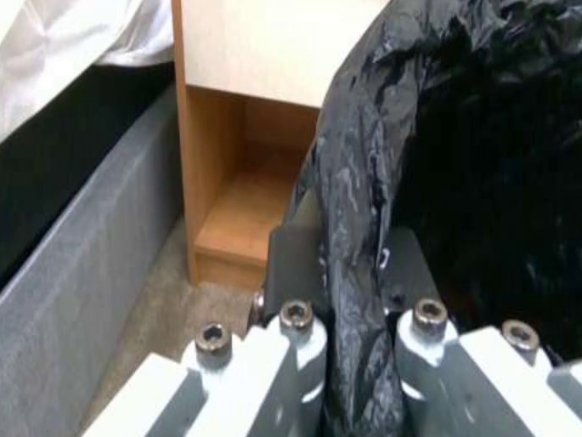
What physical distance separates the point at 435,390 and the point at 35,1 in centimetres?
36.8

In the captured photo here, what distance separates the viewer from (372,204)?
0.108m

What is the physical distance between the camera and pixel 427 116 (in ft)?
0.512

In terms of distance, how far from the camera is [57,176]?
1.622ft

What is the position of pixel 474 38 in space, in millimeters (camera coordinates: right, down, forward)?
(64, -47, 142)

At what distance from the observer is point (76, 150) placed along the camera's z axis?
0.528 meters

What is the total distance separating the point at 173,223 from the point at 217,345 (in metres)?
0.745

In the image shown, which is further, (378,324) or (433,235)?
(433,235)

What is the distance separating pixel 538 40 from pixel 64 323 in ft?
1.597

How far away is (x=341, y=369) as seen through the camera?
91 mm

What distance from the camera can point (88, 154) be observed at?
0.556m

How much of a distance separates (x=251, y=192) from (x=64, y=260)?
37.0 centimetres

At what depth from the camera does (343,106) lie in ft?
0.389

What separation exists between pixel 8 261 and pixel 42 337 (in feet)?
0.235

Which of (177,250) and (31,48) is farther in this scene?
(177,250)

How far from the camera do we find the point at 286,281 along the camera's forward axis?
105 millimetres

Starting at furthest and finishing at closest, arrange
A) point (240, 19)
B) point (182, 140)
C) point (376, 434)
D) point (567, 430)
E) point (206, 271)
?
point (206, 271)
point (182, 140)
point (240, 19)
point (376, 434)
point (567, 430)

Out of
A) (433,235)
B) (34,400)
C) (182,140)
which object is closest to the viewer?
(433,235)

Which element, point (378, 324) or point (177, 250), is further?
point (177, 250)

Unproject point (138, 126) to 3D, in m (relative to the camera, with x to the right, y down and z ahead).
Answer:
(-0.248, -0.113, 0.675)

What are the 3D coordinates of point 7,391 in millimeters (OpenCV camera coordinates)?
(-261, 119, 381)

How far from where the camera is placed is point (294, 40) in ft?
1.657

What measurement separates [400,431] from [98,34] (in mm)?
384
